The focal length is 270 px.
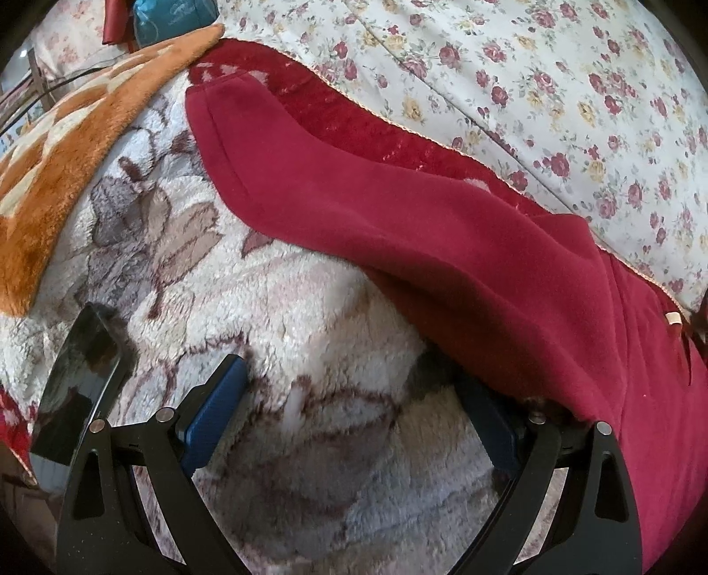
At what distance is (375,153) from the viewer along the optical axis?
23.6 centimetres

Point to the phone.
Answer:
[75,380]

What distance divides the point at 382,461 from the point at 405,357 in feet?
0.142

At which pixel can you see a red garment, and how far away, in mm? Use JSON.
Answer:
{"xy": [421, 230], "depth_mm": 136}

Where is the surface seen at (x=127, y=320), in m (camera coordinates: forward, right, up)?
(0.124, -0.135, -0.018)

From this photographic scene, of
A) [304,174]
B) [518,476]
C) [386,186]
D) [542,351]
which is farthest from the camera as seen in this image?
[304,174]

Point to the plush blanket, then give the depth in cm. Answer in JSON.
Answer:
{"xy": [288, 332], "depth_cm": 12.3}

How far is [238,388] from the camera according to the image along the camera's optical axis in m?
0.097

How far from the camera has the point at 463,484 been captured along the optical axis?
81mm

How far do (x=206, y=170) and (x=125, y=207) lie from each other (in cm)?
7.0

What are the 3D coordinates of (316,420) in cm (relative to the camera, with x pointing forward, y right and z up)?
(8.8, -1.2, -4.6)

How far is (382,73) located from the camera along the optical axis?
23.8 centimetres

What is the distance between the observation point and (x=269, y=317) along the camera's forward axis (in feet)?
0.424

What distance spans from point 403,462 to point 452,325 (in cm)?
5.6

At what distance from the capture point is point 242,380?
0.333 feet

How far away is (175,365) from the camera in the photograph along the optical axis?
10.9cm

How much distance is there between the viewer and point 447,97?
0.738 feet

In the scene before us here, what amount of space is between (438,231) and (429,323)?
56 mm

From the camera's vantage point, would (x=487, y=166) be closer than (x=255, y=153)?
No

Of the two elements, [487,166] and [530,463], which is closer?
[530,463]
